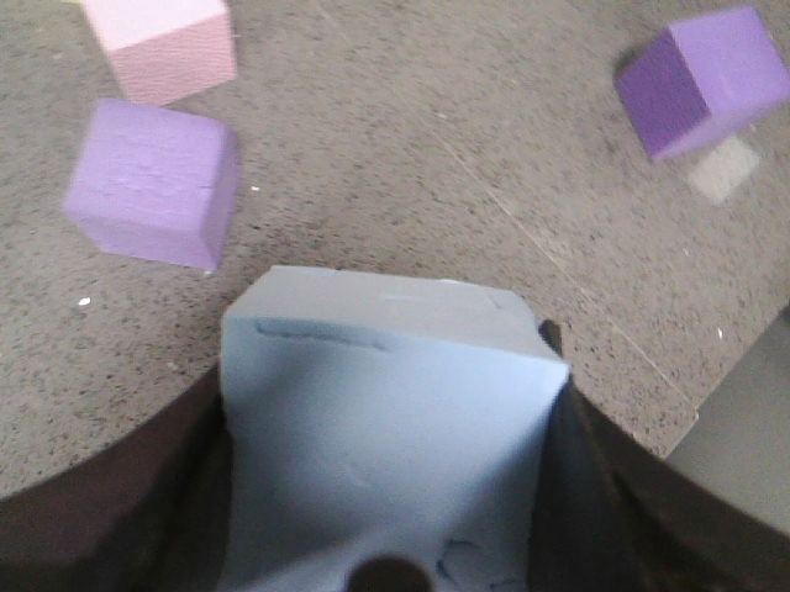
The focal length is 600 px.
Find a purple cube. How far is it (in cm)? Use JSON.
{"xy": [154, 181], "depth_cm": 27.3}
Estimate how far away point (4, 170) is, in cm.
32.0
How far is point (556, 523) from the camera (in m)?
0.092
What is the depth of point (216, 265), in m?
0.321
